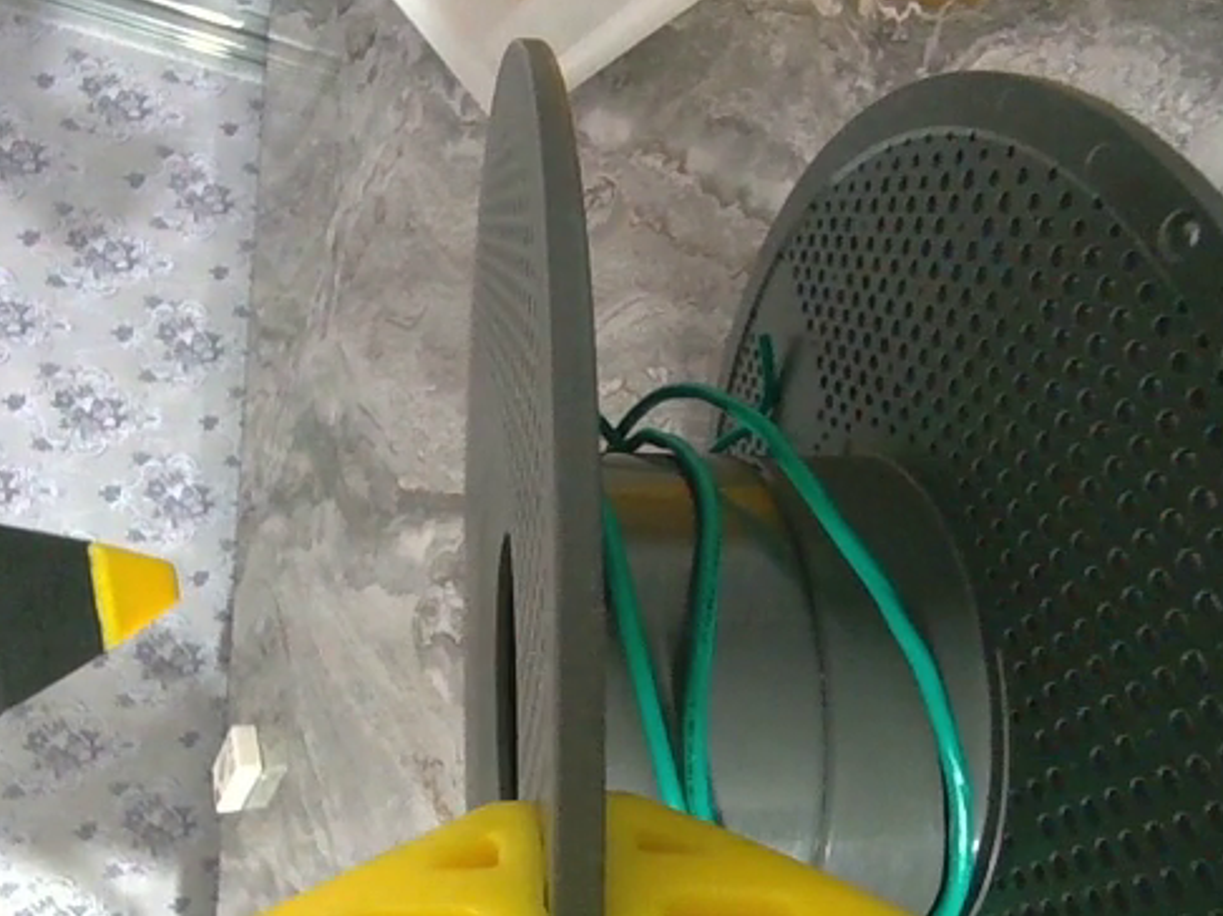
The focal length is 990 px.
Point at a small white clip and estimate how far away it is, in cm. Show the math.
Position in the image: (247, 768)
Edges: (249, 726), (249, 809)
Span in the image = 809 - 726 = 83 px
Actual span ~ 5.2 cm
Depth = focal length * actual span / span in the image = 990 * 5.2 / 83 = 62.0 cm
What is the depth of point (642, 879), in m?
0.074
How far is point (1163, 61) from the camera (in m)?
0.176
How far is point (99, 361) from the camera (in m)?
0.699
